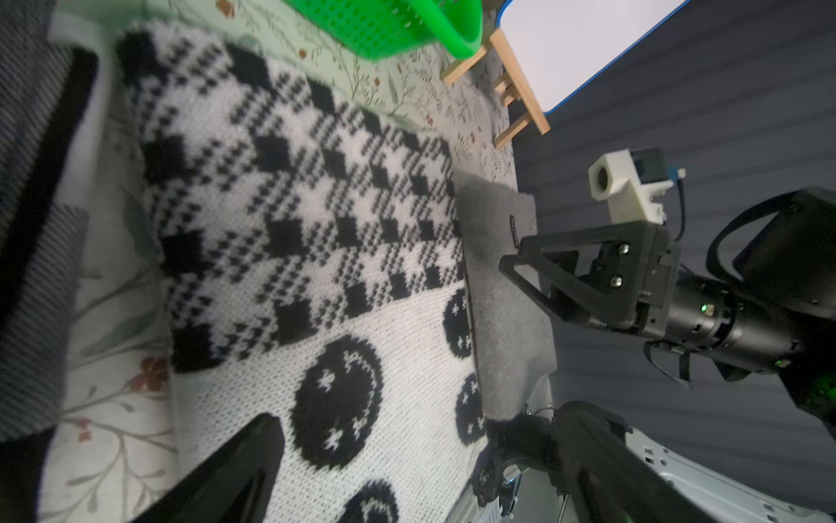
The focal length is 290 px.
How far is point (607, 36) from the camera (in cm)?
39.8
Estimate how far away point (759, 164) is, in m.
0.463
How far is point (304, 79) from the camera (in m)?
0.163
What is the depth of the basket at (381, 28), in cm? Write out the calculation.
Physical span ~ 13.1 cm
Edges: (324, 29), (482, 29)
Span in pixels = 482 - 324 = 158 px
Distance from the camera = focal length * physical span / span in pixels = 290 * 13.1 / 158 = 24.0 cm
